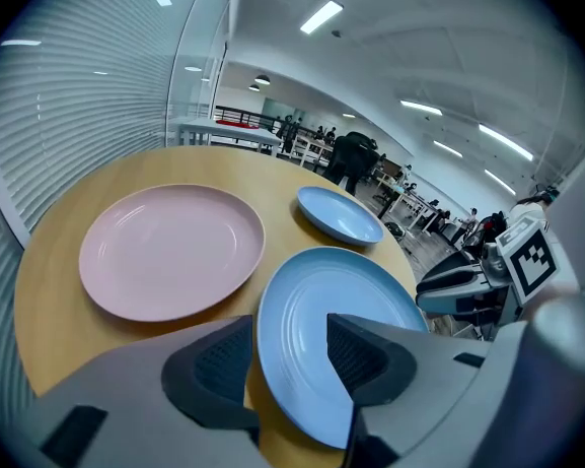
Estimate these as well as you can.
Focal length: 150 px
Can you measure the point at <428, 238> to the point at <186, 325>?
1. 922.4 cm
2. 550.0 cm
3. 327.9 cm
=> 2. 550.0 cm
Along the viewing direction, how far away is the point at <428, 238>?
1. 372.9 cm
2. 182.1 cm
3. 43.4 cm
4. 88.9 cm
=> 1. 372.9 cm
What's the straight distance from the point at <227, 259> over to the point at <349, 145>?
1. 166.3 cm
2. 1664.4 cm
3. 358.4 cm
4. 772.4 cm
=> 1. 166.3 cm
am i right that the point at <349, 145> is further from camera than the point at <191, 305>
1. No
2. Yes
=> 2. Yes
Please report the distance between the lens and the point at <374, 258>.
1. 33.2 cm
2. 65.5 cm
=> 1. 33.2 cm
Can you tell how far the point at <186, 325> is from the camera?
1. 12.4 cm
2. 26.8 cm
3. 57.9 cm
4. 5.7 cm
=> 1. 12.4 cm
Check whether the point at <422, 245> lies at a greater depth than the point at <227, 259>.
1. No
2. Yes
=> 2. Yes
Estimate the distance that separates the point at <374, 258> and the point at <191, 305>.
1. 75.6 cm
2. 8.0 cm
3. 35.8 cm
4. 17.0 cm
=> 3. 35.8 cm
